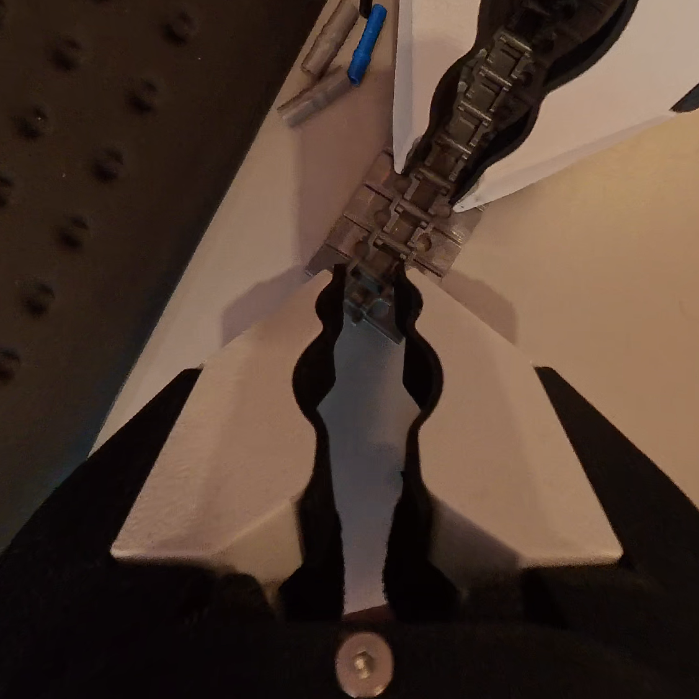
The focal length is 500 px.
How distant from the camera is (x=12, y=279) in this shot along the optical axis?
146 mm

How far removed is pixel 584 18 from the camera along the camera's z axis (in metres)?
0.146

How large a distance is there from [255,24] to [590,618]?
0.157 metres

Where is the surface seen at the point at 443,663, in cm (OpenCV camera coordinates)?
(1.0, 3.1, 5.1)

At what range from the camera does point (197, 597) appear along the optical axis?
0.063 metres

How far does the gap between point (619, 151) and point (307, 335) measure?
125mm

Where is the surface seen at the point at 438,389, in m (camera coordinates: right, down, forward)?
(0.017, 0.007, 0.091)

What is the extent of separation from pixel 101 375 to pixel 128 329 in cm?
1.7

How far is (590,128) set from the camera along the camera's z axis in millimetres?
106

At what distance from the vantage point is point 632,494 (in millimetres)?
71

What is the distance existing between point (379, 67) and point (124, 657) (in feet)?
0.528

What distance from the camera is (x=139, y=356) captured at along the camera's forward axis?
0.168 m

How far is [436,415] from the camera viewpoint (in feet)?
0.276

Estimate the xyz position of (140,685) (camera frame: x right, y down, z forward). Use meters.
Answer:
(-0.020, 0.032, 0.051)

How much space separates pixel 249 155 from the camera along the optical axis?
15.9cm

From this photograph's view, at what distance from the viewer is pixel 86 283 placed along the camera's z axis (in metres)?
0.146
